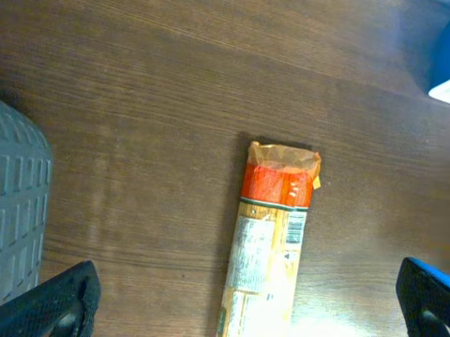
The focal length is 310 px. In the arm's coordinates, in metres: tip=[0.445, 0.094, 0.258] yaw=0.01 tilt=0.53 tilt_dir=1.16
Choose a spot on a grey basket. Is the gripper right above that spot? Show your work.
Grey basket: pixel (0, 153)
Spot straight below the gripper: (196, 201)
Gap right in the picture ~ -0.131 m
Gap up in the picture ~ 0.043 m
Picture right, in the arm's axes = (cos(yaw), sin(yaw)) = (cos(0.01), sin(0.01)) = (1.000, 0.010)
Picture up, in the arm's axes = (-sin(yaw), cos(yaw)) = (-0.010, 1.000)
Move = gap right * picture right + gap up * picture up = -0.131 * (1.000, 0.010) + 0.043 * (-0.010, 1.000) = (-0.131, 0.042) m
New position = tip + move = (0.445, 0.094) + (-0.131, 0.042) = (0.314, 0.136) m
Length of the move = sqrt((-0.131)**2 + 0.042**2) = 0.138 m
Lined up (within 0.02 m)? 0.138 >= 0.02, so no
